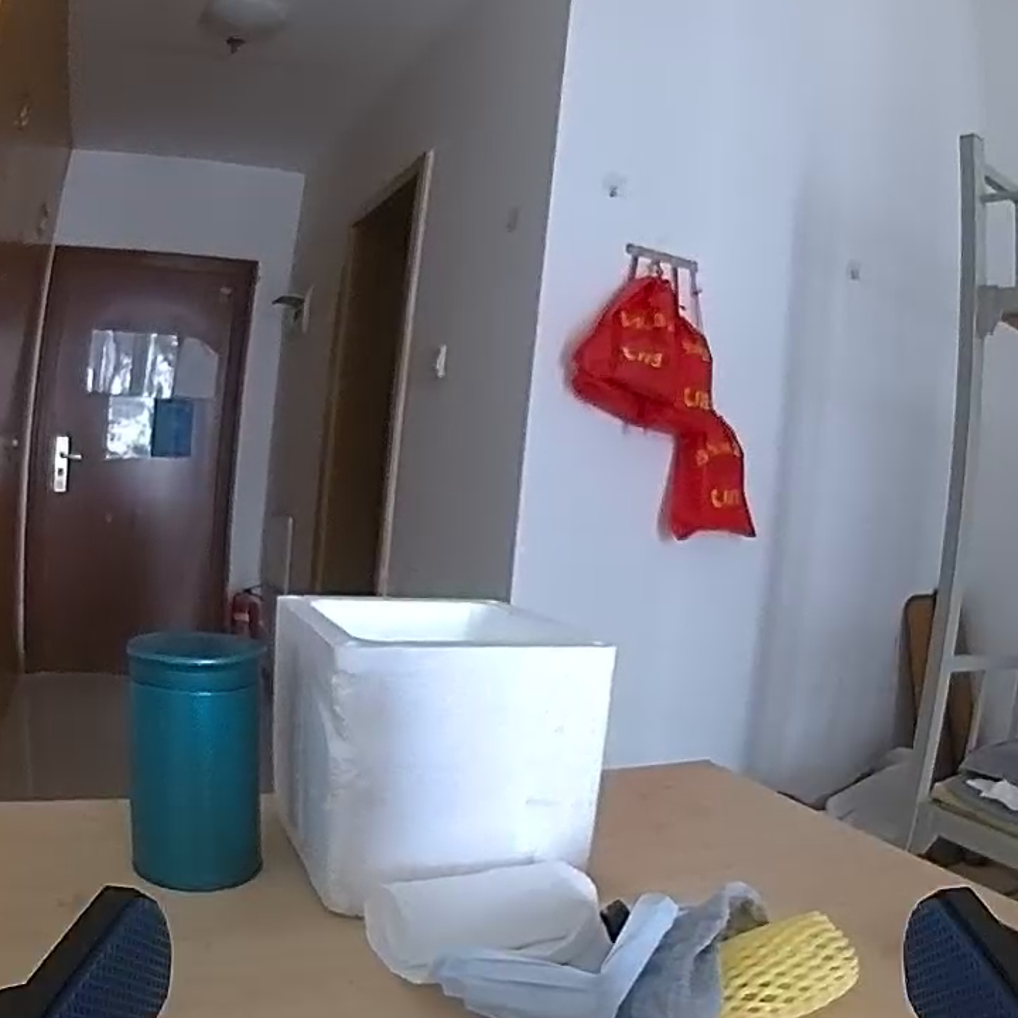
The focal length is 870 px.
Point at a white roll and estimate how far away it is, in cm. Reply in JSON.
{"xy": [482, 918], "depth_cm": 43.8}
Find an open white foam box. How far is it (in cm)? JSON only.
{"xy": [447, 752], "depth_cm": 47.9}
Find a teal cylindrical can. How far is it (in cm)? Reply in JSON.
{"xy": [195, 759], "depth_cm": 47.1}
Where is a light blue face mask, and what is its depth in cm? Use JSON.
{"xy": [549, 986], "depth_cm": 34.9}
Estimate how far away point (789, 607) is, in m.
2.265
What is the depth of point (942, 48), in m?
2.212
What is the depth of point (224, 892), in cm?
48.3
